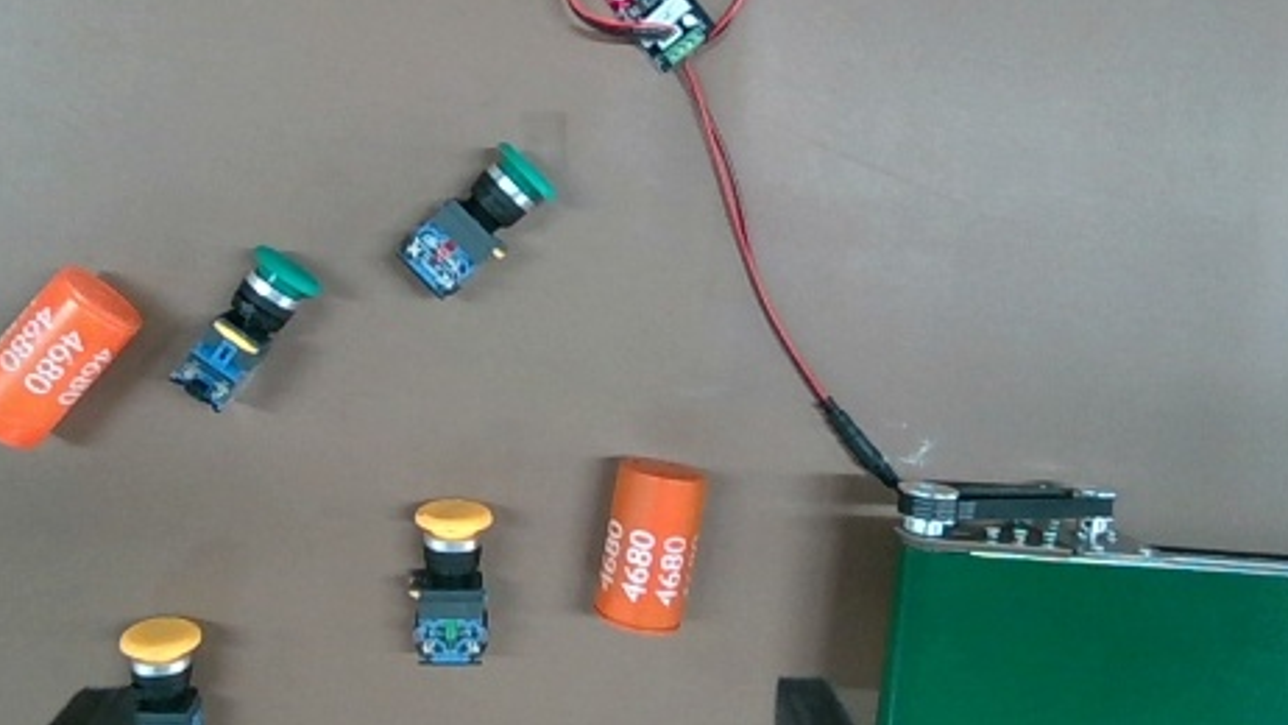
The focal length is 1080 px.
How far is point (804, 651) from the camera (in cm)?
58.2
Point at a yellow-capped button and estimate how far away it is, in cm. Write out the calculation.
Location: (447, 520)
Endpoints: (416, 520), (492, 520)
Size in the image = 492 - 416 = 76 px
Physical size ≈ 3.7 cm
Depth = focal length · physical size / size in the image = 1080 · 3.7 / 76 = 52.6 cm
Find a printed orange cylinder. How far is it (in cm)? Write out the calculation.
Location: (51, 355)
Endpoints: (11, 327), (84, 391)
Size in the image = √((84 - 11)² + (391 - 327)²) = 97 px
Physical size ≈ 4.5 cm
Depth = focal length · physical size / size in the image = 1080 · 4.5 / 97 = 50.1 cm
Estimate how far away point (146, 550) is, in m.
0.557
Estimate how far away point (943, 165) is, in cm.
56.4
